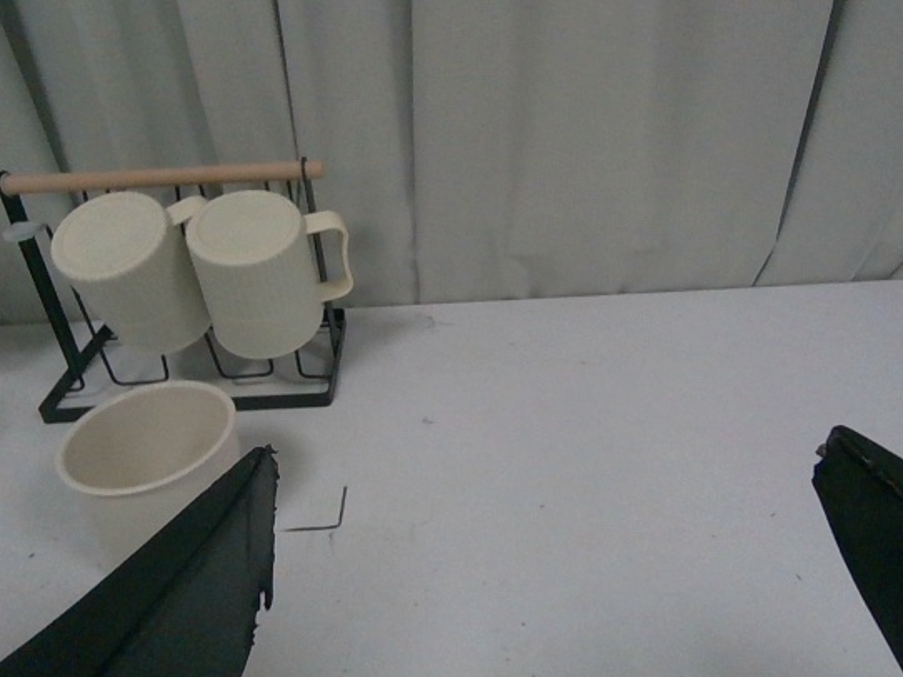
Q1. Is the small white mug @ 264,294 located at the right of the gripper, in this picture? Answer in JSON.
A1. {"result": false}

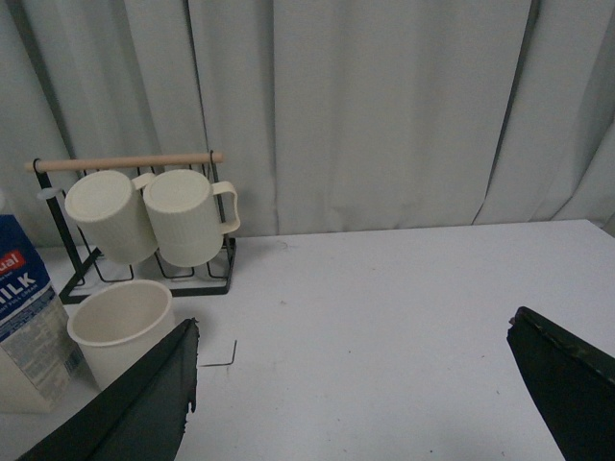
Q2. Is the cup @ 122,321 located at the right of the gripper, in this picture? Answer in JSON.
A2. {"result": false}

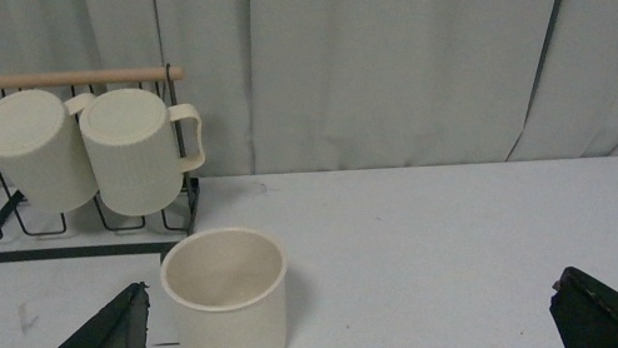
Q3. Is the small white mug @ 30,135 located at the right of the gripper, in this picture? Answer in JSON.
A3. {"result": false}

